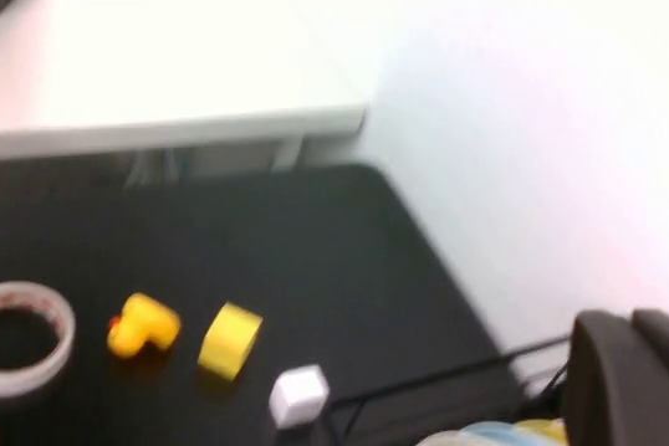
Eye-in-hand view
Question: Find the true width of the white block at <299, 395>.
Answer: Measured across, the white block at <299, 395> comes to 0.051 m.

Question: What's the range from the camera to the white block at <299, 395>?
Answer: From where the picture was taken, the white block at <299, 395> is about 0.598 m away.

Question: So how far away from us is the yellow duck at <144, 322> in this picture?
Answer: Seen from the camera, the yellow duck at <144, 322> lies at a depth of 0.612 m.

